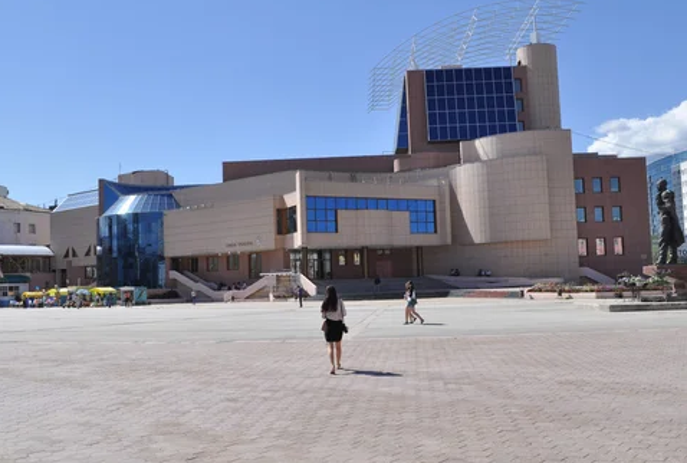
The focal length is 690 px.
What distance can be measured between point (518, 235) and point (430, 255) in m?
10.00

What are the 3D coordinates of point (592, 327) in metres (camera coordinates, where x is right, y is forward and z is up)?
(7.36, 20.52, -2.82)

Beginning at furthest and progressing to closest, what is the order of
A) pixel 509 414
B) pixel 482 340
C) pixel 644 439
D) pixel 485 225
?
pixel 485 225 > pixel 482 340 > pixel 509 414 > pixel 644 439

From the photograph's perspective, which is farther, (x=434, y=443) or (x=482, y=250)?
(x=482, y=250)

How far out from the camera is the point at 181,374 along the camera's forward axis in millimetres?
12400

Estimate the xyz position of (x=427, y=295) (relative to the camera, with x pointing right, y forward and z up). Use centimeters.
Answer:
(689, 5683, -524)

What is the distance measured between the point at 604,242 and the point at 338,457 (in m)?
67.5

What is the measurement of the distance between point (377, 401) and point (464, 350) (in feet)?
21.7

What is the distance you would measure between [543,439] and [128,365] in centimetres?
930

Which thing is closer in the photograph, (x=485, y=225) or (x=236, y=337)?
(x=236, y=337)

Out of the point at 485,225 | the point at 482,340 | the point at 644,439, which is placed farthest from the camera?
the point at 485,225

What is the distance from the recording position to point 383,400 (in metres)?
9.52

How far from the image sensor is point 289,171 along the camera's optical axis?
224 feet

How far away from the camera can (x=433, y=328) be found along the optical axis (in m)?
22.0

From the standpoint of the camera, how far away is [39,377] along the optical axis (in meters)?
12.4

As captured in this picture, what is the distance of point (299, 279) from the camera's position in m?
56.4

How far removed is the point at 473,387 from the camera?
10.4 meters

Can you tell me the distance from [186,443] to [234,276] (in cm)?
6256

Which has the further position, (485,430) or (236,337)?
(236,337)

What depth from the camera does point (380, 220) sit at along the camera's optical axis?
63.4 metres

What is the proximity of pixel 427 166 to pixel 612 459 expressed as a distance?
69.2 metres

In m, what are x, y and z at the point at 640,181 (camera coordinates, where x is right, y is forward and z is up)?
(29.49, 69.13, 4.93)

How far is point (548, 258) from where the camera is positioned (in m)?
63.9
